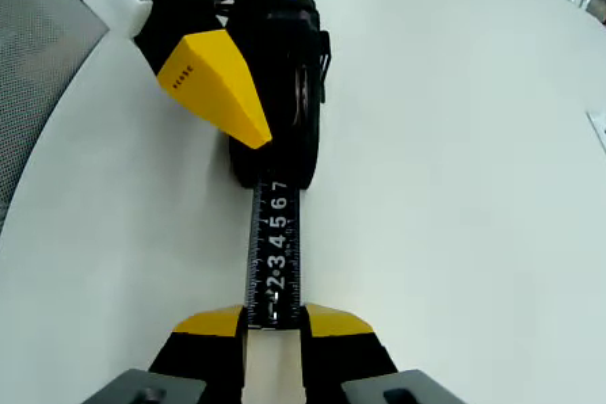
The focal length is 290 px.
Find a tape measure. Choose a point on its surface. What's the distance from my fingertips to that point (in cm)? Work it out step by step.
Where the fingertips would meet: at (272, 302), depth: about 12.5 cm
Tape measure: at (273, 255), depth: about 11.7 cm
Forward = object depth - fingertip depth = 11.7 - 12.5 = -0.8 cm
Right of the fingertips: about 0.0 cm
Down from the fingertips: about -2.6 cm
Distance = sqrt(forward^2 + right^2 + down^2) = sqrt((-0.8)^2 + 0.0^2 + (-2.6)^2) = 2.7 cm
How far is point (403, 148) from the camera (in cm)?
16.1
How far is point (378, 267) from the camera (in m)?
0.129
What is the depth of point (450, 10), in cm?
24.3
